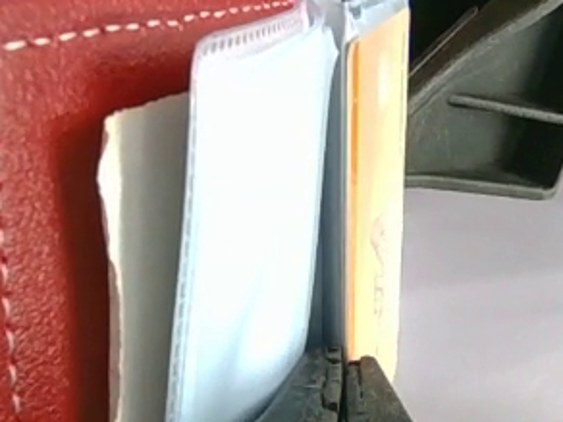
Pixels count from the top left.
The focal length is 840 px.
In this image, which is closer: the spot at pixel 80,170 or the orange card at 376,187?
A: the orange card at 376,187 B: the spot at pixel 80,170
B

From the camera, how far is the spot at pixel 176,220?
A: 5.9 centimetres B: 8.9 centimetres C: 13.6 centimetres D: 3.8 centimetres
B

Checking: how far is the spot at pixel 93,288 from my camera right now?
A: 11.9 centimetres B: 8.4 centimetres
B

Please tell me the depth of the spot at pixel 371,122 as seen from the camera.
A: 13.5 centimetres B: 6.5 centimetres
A

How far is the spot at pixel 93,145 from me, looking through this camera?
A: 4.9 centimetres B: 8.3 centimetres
B

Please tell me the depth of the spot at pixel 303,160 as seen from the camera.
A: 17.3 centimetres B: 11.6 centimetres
B

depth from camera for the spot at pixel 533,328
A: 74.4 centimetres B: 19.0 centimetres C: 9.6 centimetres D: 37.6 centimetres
A

